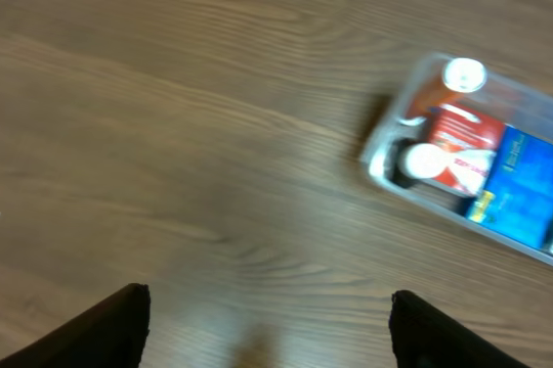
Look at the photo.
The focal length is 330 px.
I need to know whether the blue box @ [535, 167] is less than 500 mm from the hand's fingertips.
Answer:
yes
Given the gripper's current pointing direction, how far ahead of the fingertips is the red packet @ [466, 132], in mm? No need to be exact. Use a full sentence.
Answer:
Measured along the approach axis, the fingertips are short of the red packet @ [466, 132] by 275 mm.
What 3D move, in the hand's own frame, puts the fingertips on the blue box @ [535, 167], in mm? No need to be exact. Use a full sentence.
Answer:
In the end effector's own frame, reaching the blue box @ [535, 167] takes a move of 284 mm right, 65 mm down and 254 mm forward.
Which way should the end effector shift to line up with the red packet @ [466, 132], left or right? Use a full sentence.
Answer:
From the hand's current position, the red packet @ [466, 132] is to the right.
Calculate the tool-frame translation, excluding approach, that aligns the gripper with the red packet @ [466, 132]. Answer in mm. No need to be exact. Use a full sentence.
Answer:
To center the red packet @ [466, 132] on the tool axis, the gripper moves 213 mm right and 33 mm down.
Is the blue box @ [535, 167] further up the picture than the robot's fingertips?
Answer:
Yes.
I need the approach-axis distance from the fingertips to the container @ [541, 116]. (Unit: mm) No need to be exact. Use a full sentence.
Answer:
Ignoring sideways offset, the container @ [541, 116] is ahead of the fingertips along the approach axis by 258 mm.
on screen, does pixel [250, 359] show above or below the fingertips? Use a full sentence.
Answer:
Pixel [250, 359] appears below the fingertips in the image.
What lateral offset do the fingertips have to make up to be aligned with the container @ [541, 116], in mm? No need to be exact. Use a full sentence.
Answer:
The side-to-side move that centers the gripper on the container @ [541, 116] is 275 mm right.
